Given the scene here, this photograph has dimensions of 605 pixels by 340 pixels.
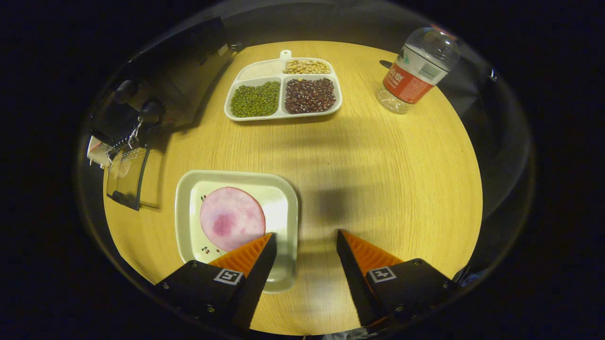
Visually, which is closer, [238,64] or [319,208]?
[319,208]

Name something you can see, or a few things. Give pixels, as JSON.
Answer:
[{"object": "food", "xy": [232, 218]}]

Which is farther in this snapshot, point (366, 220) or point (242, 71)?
point (242, 71)

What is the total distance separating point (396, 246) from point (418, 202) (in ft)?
0.224

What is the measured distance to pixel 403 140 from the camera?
0.560 ft

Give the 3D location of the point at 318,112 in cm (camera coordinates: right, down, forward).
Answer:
(1.7, -8.2, 16.6)

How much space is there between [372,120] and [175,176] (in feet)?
0.981

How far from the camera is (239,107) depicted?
0.569 ft

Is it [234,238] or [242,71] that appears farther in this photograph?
[242,71]

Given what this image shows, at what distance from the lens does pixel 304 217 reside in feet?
0.505

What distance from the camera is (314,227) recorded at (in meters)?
0.151

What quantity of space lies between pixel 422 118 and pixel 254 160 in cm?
26.5

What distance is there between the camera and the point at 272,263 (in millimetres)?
125

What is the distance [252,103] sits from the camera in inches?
6.87

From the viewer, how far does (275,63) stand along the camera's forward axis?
0.190m

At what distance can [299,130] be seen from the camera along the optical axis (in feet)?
0.580

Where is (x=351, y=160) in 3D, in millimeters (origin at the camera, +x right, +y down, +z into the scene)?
(53, -17, 166)

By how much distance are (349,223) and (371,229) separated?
0.029 m
